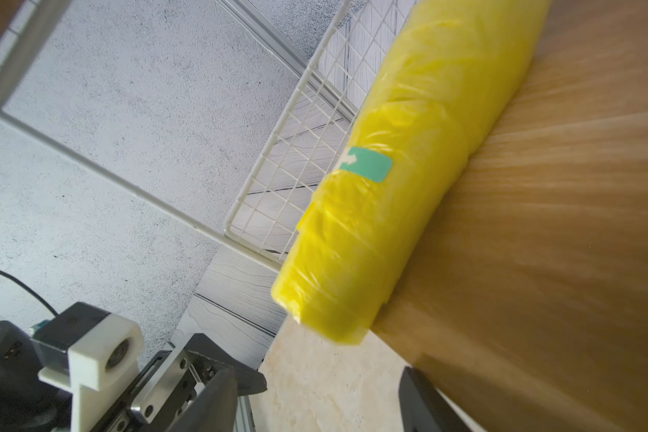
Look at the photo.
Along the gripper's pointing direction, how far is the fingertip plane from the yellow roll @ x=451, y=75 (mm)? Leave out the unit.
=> 46
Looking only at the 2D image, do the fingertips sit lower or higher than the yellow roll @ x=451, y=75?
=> lower
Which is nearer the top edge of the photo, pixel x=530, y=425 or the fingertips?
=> the fingertips
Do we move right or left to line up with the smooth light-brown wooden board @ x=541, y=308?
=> right
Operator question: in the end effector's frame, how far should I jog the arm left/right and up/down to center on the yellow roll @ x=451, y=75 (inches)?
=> right: 1.8 and up: 3.6
